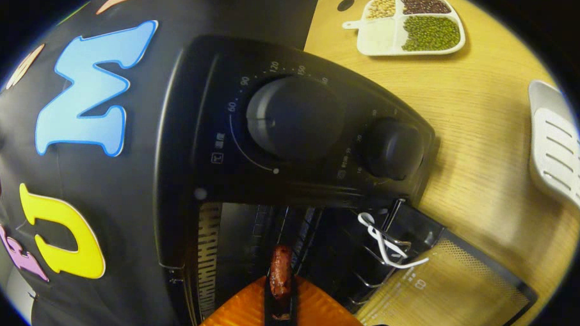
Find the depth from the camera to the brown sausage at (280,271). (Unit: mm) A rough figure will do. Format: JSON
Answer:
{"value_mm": 108}
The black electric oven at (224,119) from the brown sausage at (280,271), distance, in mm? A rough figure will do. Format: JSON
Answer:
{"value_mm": 100}
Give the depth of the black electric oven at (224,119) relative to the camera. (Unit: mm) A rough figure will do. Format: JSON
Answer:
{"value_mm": 73}
